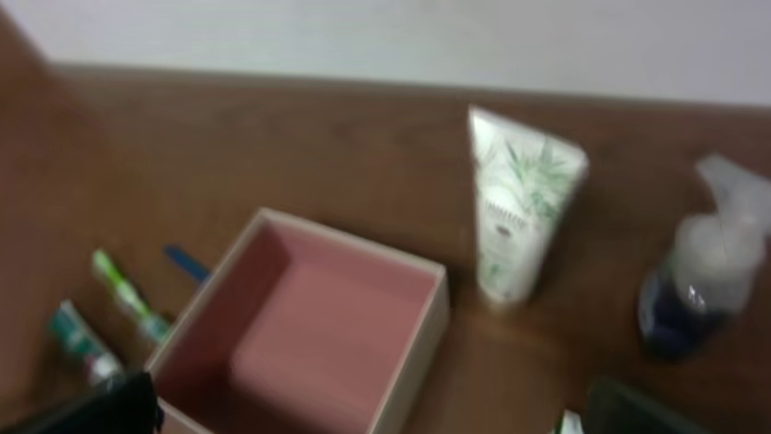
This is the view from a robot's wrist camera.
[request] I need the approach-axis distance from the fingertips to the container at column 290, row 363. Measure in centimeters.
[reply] 27.7
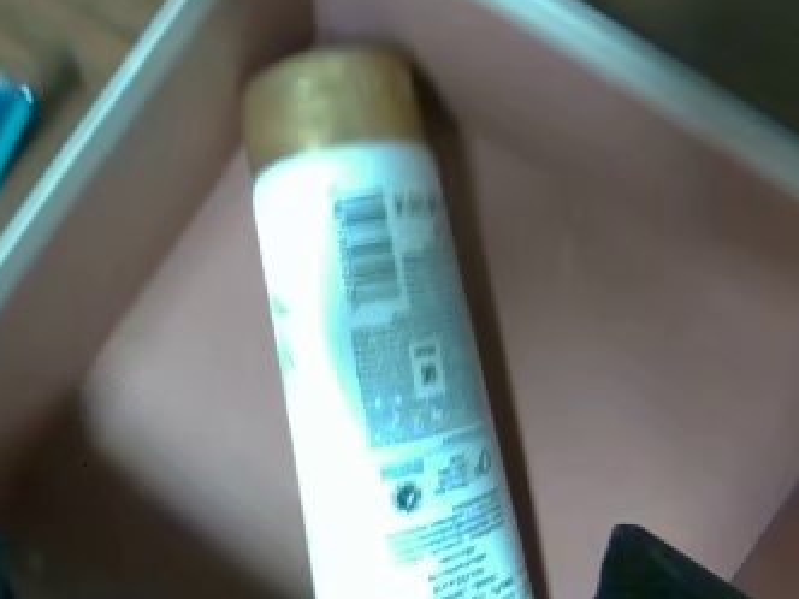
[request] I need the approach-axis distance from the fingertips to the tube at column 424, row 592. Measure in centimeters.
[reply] 6.9
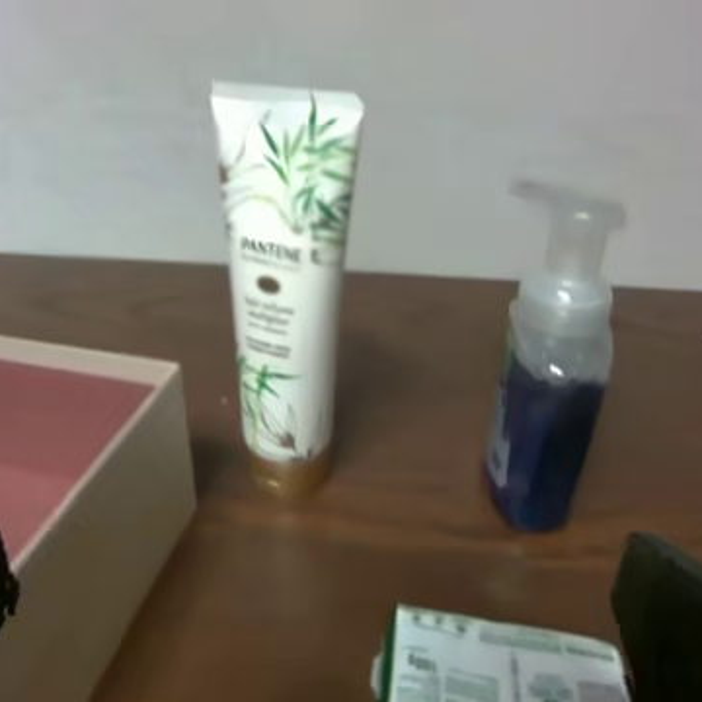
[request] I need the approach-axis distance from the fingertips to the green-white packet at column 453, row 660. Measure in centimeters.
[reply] 9.6
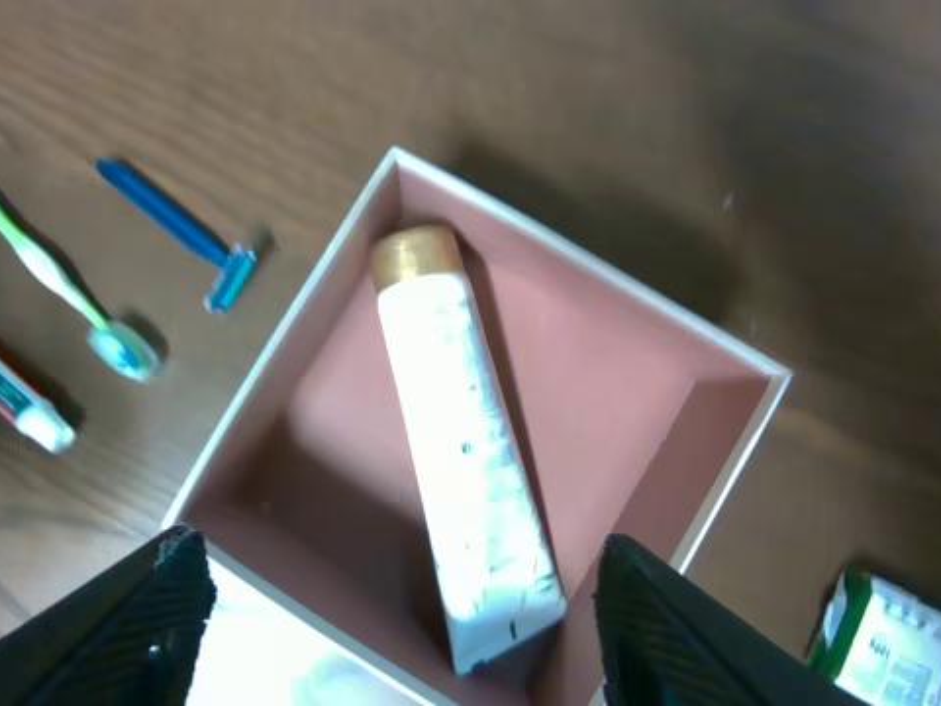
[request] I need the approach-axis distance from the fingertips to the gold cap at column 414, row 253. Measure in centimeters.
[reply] 23.7
